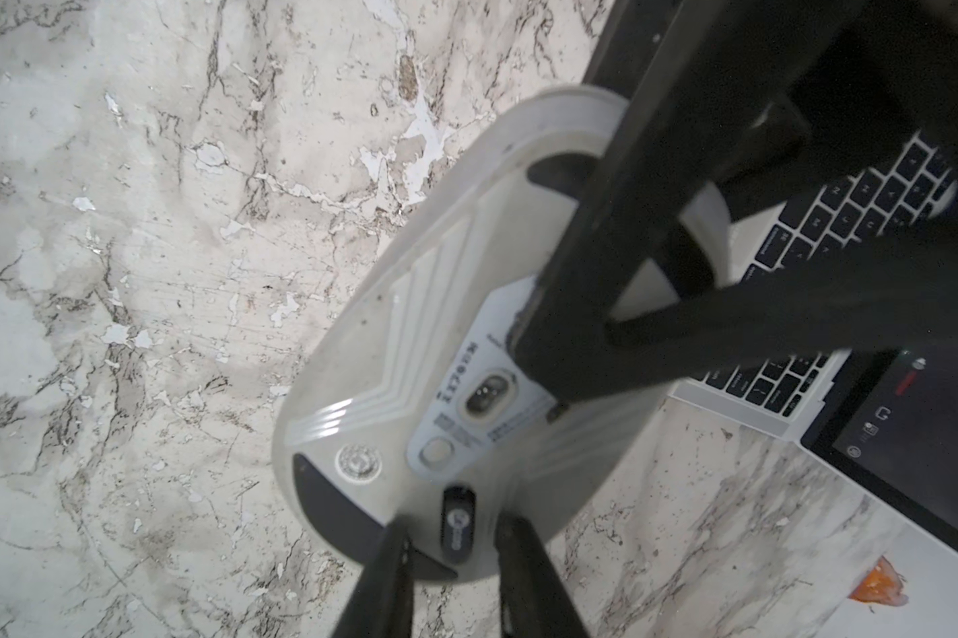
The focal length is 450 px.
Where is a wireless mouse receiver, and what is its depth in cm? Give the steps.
Location: (458, 522)
Edges: (456, 564), (459, 486)
Span in the image = sqrt((459 - 456)^2 + (564 - 486)^2) = 78 px
True span ≈ 1.7 cm
Depth = focal length * true span / span in the image = 450 * 1.7 / 78 = 9.8 cm
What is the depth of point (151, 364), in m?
0.23
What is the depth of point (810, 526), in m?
0.37
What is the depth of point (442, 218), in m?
0.07
